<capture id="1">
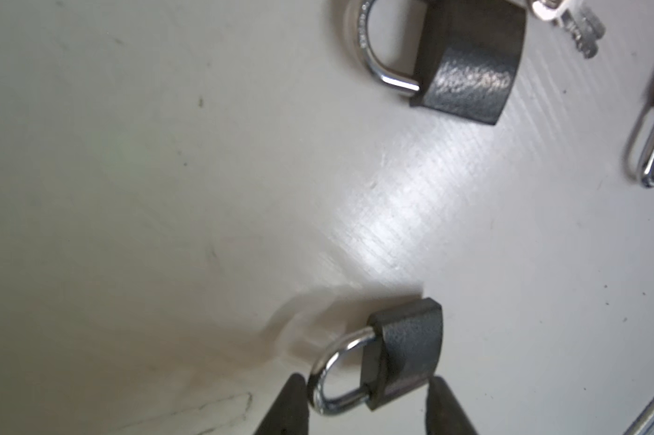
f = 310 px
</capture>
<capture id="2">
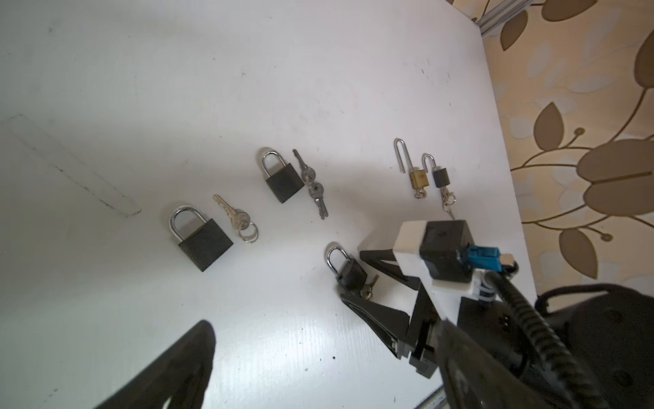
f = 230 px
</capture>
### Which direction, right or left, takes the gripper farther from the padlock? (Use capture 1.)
left

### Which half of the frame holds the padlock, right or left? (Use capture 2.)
left

